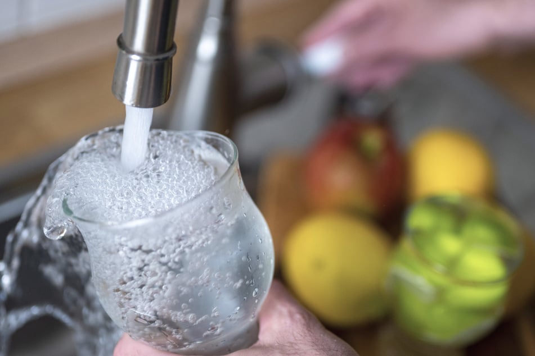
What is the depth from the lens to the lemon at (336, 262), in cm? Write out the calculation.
Edge pixels: (336, 212), (336, 326)
Actual size parallel to the image plane ≈ 8.6 cm
Size in pixels = 326 − 212 = 114 px
Focal length ≈ 560 px
Distance from the camera = focal length × actual size / size in pixels = 560 × 8.6 / 114 = 42.2 cm
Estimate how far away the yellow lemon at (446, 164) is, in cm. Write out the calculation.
Edge pixels: (408, 165), (492, 165)
Actual size parallel to the image plane ≈ 7.7 cm
Size in pixels = 492 − 408 = 84 px
Distance from the camera = focal length × actual size / size in pixels = 560 × 7.7 / 84 = 51.3 cm
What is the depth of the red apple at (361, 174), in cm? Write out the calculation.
Edge pixels: (304, 171), (404, 171)
Actual size parallel to the image plane ≈ 9.5 cm
Size in pixels = 404 − 304 = 100 px
Distance from the camera = focal length × actual size / size in pixels = 560 × 9.5 / 100 = 53.2 cm
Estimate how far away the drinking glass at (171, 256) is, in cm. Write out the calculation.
Edge pixels: (170, 131), (254, 341)
Actual size parallel to the image plane ≈ 8.9 cm
Size in pixels = √((254 − 170)² + (341 − 131)²) = 226 px
Distance from the camera = focal length × actual size / size in pixels = 560 × 8.9 / 226 = 22.1 cm
